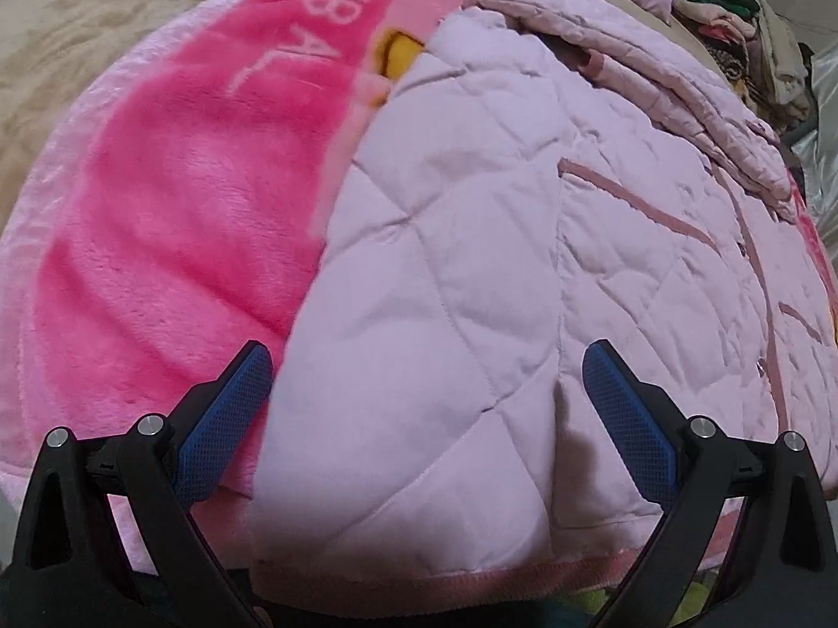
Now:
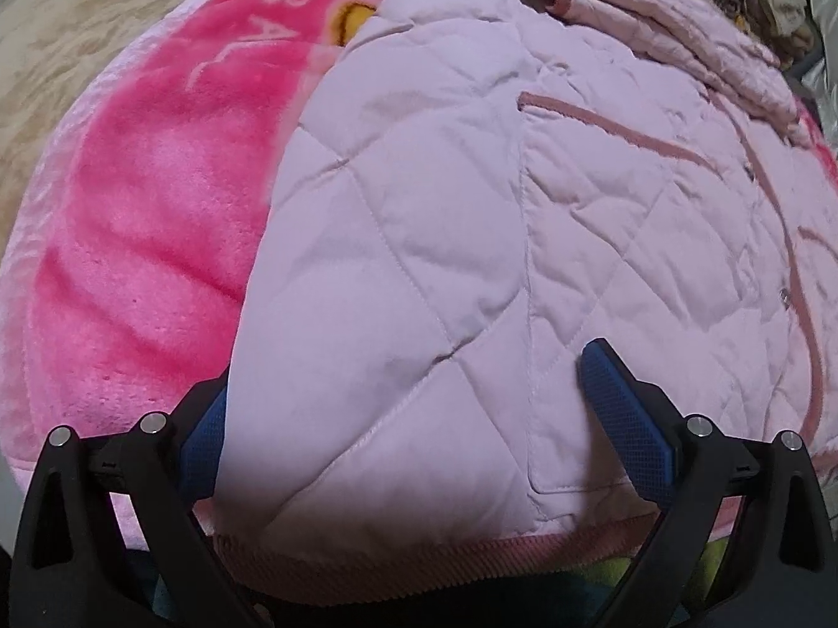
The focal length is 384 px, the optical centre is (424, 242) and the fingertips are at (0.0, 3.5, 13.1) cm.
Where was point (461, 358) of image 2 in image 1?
[502, 410]
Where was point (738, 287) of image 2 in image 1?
[725, 356]
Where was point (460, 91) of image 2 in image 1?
[510, 154]
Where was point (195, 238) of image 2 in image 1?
[230, 260]
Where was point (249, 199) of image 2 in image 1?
[295, 230]
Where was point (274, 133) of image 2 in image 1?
[321, 162]
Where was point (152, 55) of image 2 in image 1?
[186, 46]
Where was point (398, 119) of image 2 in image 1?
[457, 179]
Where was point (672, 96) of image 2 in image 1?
[683, 169]
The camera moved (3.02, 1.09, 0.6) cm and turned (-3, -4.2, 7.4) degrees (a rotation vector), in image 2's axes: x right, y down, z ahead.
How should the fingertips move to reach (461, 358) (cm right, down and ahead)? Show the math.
Match in image 1: (502, 410)
Lens distortion: too large to triangulate
Depth ≈ 10.2 cm
Right of the camera = (x - centre x) · depth / focal length = (461 - 424) · 10.2 / 384 = 1.0 cm
Down from the camera = (y - centre y) · depth / focal length = (358 - 242) · 10.2 / 384 = 3.1 cm
From the fingertips = (right, down, depth) - fingertips = (1.0, 3.1, 10.2) - (0.0, 3.5, 13.1) = (1.0, -0.4, -2.9) cm
Would closing now pinch that exact spot? maybe
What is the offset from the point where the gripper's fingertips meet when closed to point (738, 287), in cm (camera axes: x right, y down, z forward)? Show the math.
Match in image 1: (725, 356)
Lens distortion: too large to triangulate
Depth ≈ 14.2 cm
Right of the camera ≈ 15.5 cm
Down from the camera ≈ 2.3 cm
From the fingertips = (right, down, depth) - fingertips = (15.5, 2.3, 14.2) - (0.0, 3.5, 13.1) = (15.5, -1.2, 1.1) cm
Would closing now pinch that exact spot? no
